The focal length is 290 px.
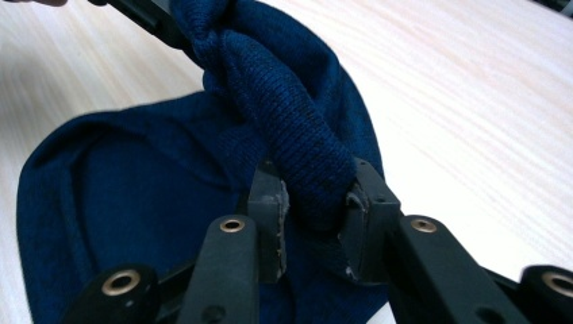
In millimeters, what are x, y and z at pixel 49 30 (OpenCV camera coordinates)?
(-243, -135, 300)

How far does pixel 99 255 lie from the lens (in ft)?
0.606

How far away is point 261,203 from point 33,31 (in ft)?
1.196

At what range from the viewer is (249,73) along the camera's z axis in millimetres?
94

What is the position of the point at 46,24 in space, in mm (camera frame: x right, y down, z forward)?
(-250, -143, 304)

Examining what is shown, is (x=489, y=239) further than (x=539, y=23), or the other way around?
(x=539, y=23)

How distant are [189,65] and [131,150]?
0.338ft

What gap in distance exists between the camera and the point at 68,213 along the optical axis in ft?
0.640

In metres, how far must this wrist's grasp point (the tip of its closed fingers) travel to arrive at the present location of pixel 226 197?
0.110

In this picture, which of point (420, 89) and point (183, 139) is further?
point (420, 89)

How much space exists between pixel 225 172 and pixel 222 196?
0.018 meters

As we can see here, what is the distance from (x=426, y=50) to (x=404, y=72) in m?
0.047

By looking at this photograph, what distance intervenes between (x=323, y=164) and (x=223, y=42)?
6.6 centimetres

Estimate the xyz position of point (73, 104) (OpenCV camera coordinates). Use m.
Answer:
(-0.181, -0.049, 0.248)

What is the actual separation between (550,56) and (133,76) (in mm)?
427

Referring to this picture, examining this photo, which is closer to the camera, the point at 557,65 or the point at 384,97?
the point at 384,97

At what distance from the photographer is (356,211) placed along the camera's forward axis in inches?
3.23

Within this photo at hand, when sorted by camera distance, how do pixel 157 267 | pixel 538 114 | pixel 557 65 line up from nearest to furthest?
pixel 157 267, pixel 538 114, pixel 557 65

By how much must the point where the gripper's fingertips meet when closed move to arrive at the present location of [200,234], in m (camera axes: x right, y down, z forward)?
(-0.065, 0.041, 0.081)

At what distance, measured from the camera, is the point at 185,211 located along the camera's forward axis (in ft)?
0.662

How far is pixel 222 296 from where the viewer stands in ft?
0.166

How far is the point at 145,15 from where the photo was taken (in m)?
0.136

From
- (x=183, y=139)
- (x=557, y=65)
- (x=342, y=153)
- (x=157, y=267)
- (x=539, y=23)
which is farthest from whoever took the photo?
(x=539, y=23)

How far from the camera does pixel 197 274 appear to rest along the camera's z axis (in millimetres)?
55

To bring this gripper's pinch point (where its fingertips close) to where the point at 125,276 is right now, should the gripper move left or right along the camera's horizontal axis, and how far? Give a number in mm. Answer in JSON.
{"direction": "left", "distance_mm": 42}

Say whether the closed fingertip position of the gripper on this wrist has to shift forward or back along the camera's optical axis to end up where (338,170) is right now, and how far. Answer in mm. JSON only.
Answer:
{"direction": "back", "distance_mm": 25}

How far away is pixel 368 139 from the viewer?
124 mm
